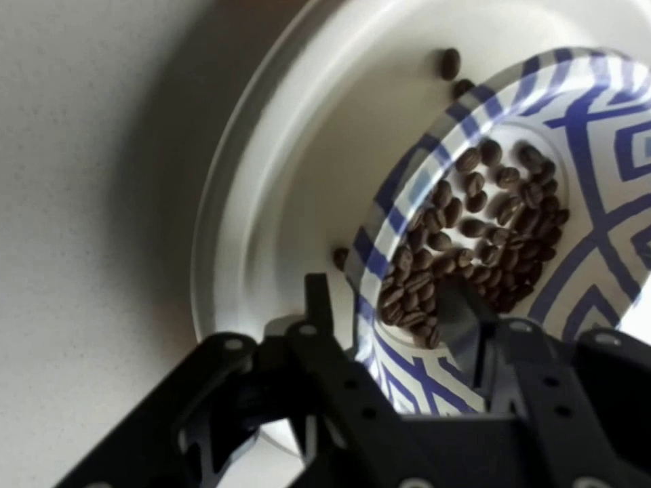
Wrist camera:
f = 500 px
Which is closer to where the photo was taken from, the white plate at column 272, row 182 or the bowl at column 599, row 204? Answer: The white plate.
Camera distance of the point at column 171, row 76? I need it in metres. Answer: 0.132 m.
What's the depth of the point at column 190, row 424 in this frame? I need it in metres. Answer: 0.091 m.
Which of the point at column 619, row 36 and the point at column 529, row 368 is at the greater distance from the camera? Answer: The point at column 619, row 36.
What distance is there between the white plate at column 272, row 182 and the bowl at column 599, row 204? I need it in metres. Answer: 0.131 m.
